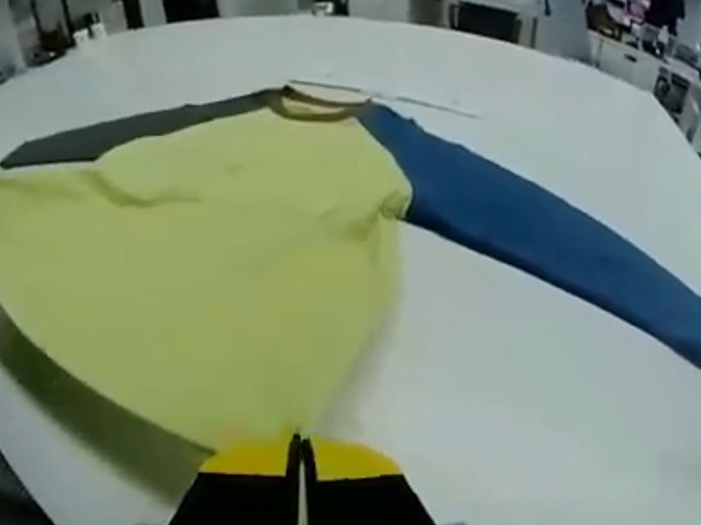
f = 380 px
Input: Point 276,49 — depth?
Output: 697 millimetres
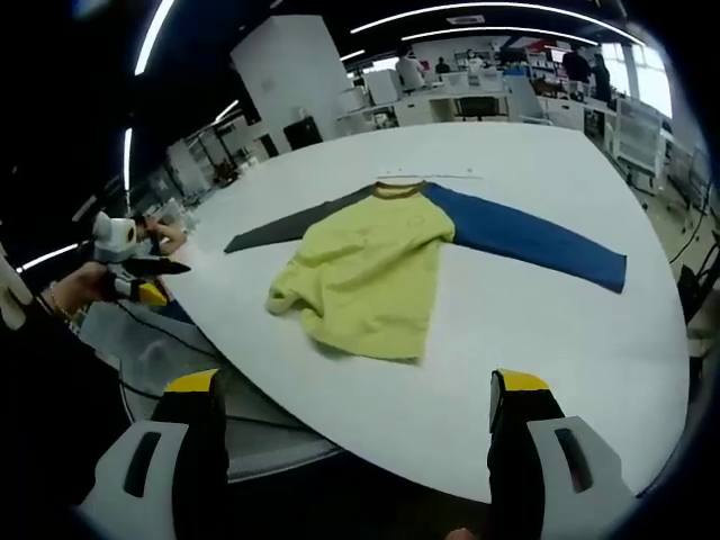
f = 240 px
Input: Point 267,410 — depth?
Output: 256 millimetres
